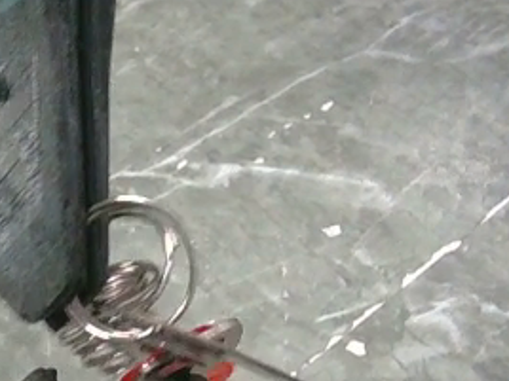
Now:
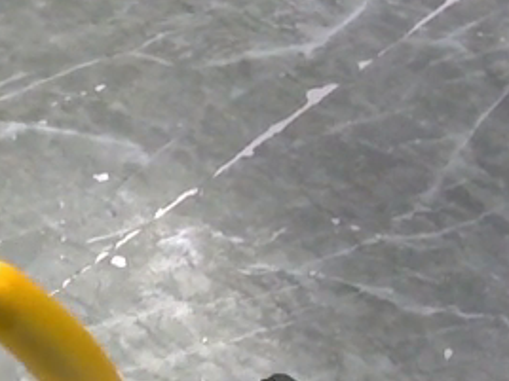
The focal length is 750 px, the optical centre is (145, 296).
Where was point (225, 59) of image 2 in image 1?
[497, 42]
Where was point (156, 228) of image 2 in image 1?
[404, 301]
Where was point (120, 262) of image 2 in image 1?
[358, 349]
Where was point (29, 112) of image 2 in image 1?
[243, 149]
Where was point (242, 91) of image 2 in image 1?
out of view
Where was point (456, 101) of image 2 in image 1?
out of view
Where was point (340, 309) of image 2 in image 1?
out of view
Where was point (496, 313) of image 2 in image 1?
out of view
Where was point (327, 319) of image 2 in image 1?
out of view
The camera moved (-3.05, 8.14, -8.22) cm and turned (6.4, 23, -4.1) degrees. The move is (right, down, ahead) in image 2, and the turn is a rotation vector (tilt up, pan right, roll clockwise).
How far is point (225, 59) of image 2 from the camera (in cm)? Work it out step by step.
Same point in image 1: (497, 42)
Lens distortion: small
Without the rotation = (497, 42) rotated by (-6.4, -23, 4.1) degrees = (180, 165)
Shift in y = 165 − 59 = 106 px
Pixels from centre = 165 − 296 = -131 px
Depth = (focal length × move down − pixels from centre × move ahead) / shift = (750 × 8.14 − (-131) × (-8.22)) / 106 = (6105 − 1076.82) / 106 = 5028.18 / 106 = 47.4 cm
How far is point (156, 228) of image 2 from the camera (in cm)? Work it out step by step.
Same point in image 1: (404, 301)
Lens distortion: small
Without the rotation = (404, 301) rotated by (-6.4, -23, 4.1) degrees = (90, 391)
Shift in y = 391 − 228 = 163 px
Pixels from centre = 391 − 296 = 95 px
Depth = (focal length × move down − pixels from centre × move ahead) / shift = (750 × 8.14 − 95 × (-8.22)) / 163 = (6105 − (-780.9)) / 163 = 6885.9 / 163 = 42.2 cm
